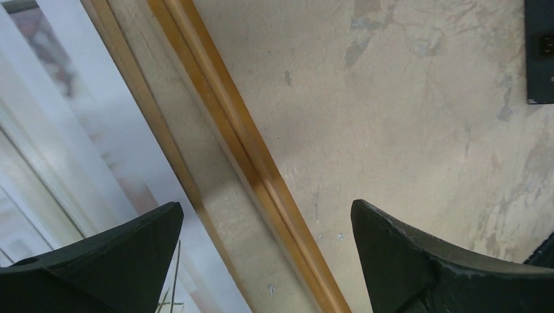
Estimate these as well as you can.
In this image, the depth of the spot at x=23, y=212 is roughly 13.6 cm.
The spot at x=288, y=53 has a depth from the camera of 19.3 cm.
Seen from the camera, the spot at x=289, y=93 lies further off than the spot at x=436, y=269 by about 12.7 cm.
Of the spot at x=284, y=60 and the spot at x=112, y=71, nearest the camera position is the spot at x=112, y=71.
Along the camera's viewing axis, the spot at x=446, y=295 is 6.6 cm out.
